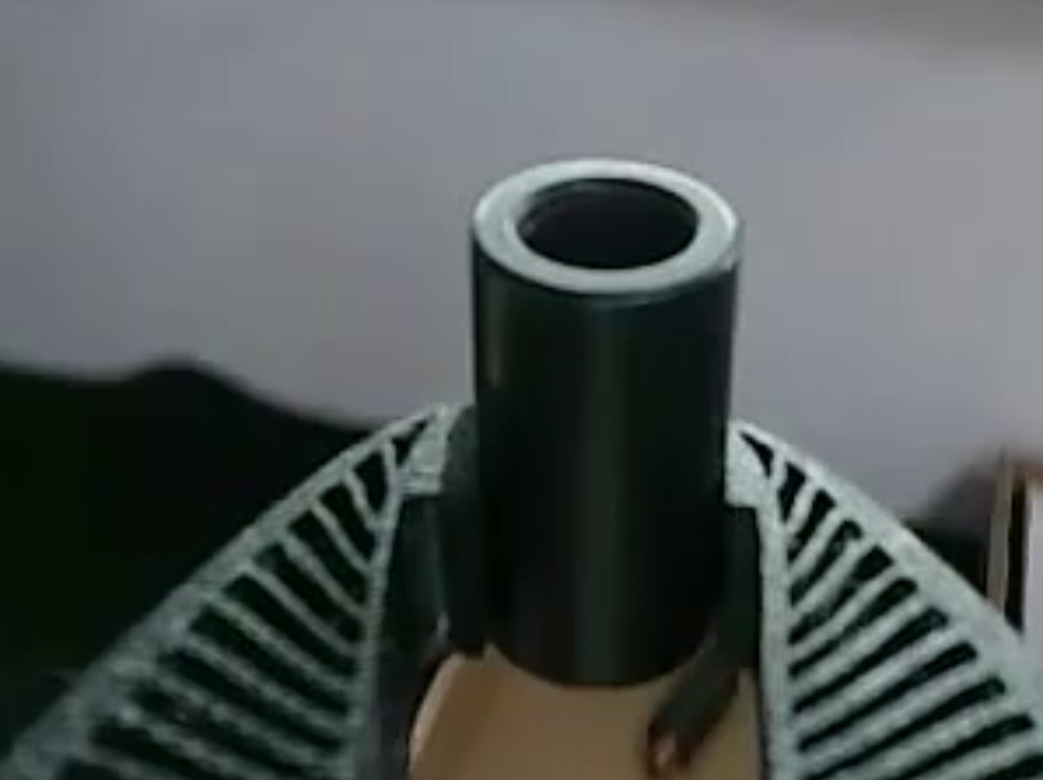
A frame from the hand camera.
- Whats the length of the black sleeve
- 4 centimetres
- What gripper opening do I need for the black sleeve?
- 2 centimetres
